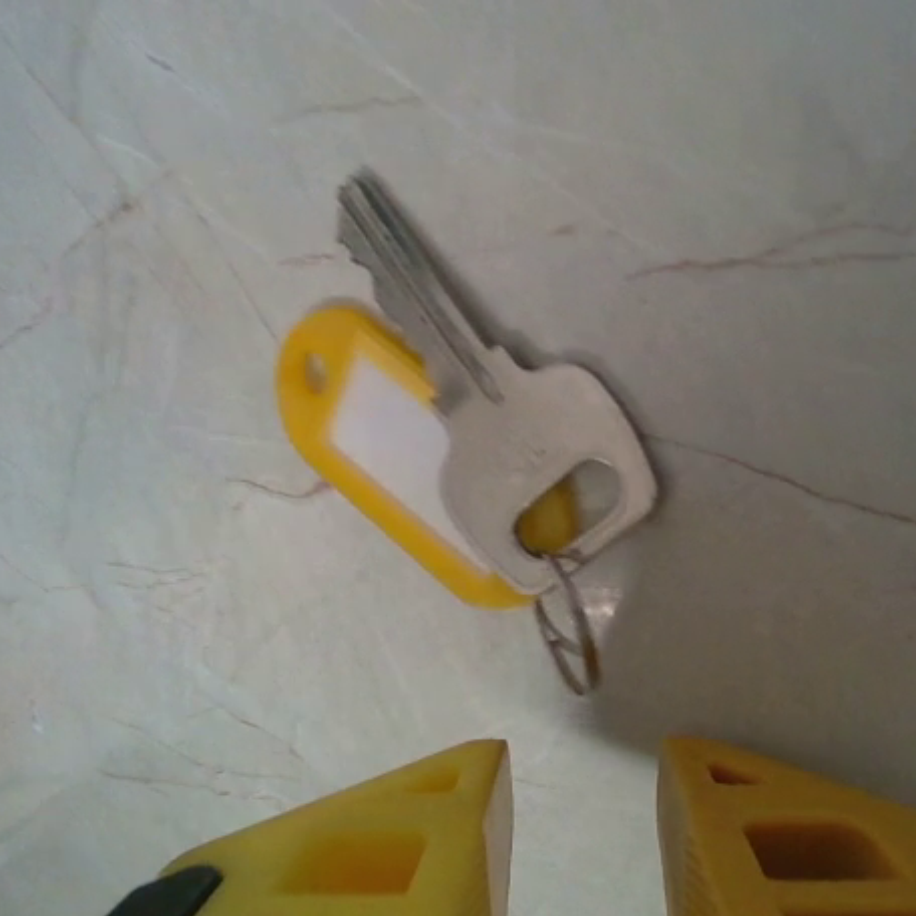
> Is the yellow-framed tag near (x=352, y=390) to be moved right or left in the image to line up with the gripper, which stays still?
right
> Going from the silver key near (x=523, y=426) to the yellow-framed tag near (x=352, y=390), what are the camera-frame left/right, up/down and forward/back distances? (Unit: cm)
left by 2; up by 1; forward by 1
